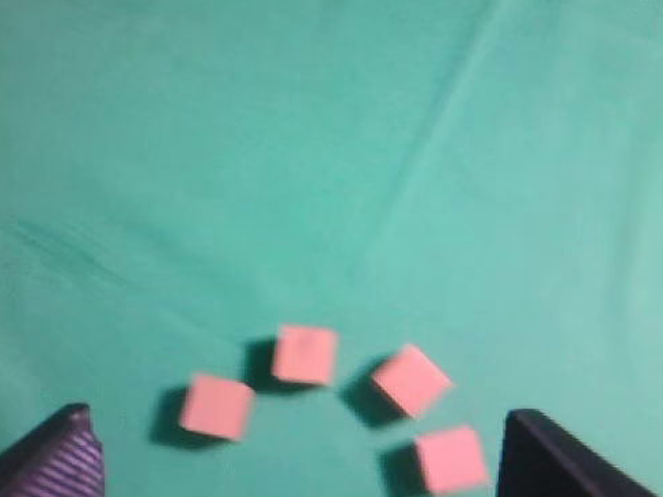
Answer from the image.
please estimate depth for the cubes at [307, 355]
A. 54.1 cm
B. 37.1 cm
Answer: B. 37.1 cm
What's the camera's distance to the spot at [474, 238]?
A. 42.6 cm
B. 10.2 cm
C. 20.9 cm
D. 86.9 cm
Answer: A. 42.6 cm
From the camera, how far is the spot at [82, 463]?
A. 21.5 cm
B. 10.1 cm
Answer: B. 10.1 cm
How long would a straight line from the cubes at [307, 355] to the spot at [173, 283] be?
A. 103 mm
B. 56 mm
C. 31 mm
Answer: A. 103 mm
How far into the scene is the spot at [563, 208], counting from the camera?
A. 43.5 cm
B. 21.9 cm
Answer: A. 43.5 cm
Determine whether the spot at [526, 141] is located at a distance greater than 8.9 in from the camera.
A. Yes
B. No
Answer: A. Yes
